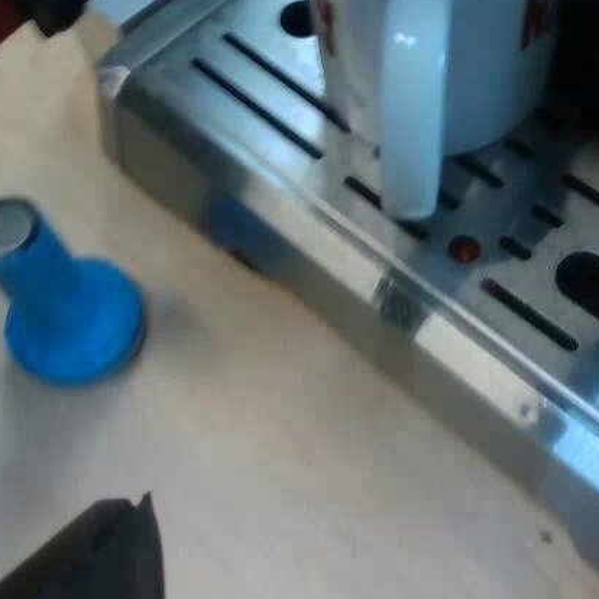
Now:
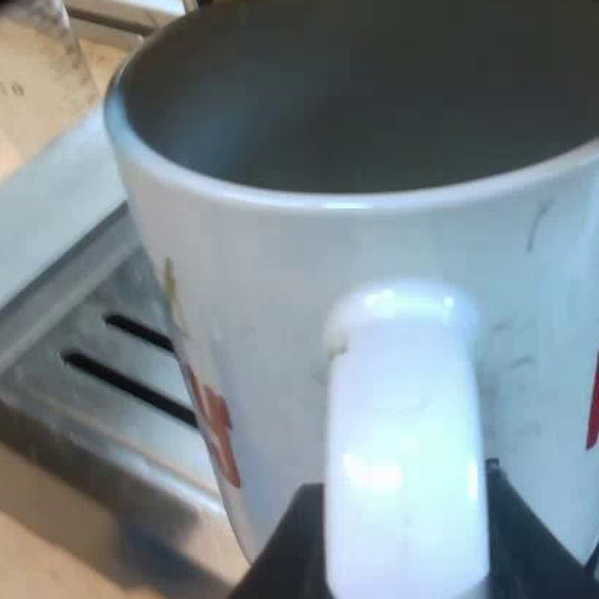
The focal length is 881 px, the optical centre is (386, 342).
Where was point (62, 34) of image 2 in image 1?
out of view
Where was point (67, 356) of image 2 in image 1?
[194, 61]
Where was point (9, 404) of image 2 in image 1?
[149, 90]
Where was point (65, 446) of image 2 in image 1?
[189, 129]
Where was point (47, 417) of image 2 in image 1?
[176, 105]
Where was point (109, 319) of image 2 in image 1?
[225, 36]
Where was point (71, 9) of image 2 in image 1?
out of view
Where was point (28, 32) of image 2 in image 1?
out of view
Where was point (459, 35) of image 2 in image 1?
out of view
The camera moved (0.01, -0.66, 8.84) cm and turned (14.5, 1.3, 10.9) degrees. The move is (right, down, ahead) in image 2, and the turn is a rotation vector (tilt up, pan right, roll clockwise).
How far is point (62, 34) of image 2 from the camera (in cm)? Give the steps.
Match in image 1: out of view, so can't triangulate
Depth ≈ 34.1 cm
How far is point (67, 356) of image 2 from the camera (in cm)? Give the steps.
Match in image 1: (194, 61)
Lens distortion: small
Without the rotation = (194, 61) rotated by (-14.5, -1.3, -10.9) degrees = (154, 332)
Disparity in x = 154 - 67 = 87 px
Pixels from centre = 154 - 386 = -232 px
Depth = (focal length · move right - pixels from centre · move ahead) / disparity = (881 · 0.01 - (-232) · 8.84) / 87 = (8.81 - (-2050.88)) / 87 = 2059.69 / 87 = 23.7 cm
